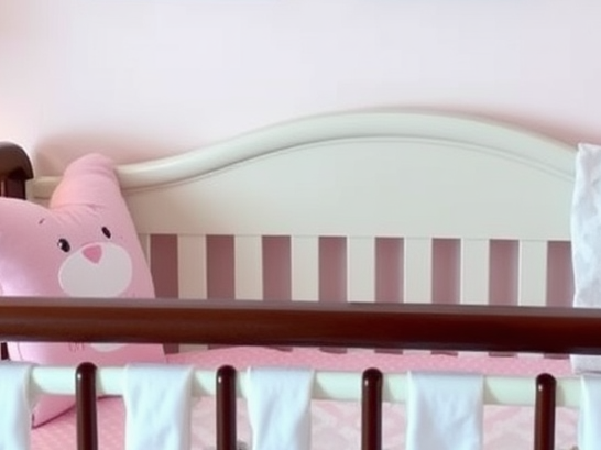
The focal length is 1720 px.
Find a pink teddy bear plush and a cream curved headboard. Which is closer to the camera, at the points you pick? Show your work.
Pink teddy bear plush: at (62, 256), depth ~ 271.5 cm
Cream curved headboard: at (370, 209), depth ~ 300.0 cm
Compare the depths: 271.5 < 300.0
Closer: pink teddy bear plush
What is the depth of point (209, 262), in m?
3.093
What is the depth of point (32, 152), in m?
3.079
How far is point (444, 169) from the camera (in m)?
2.986
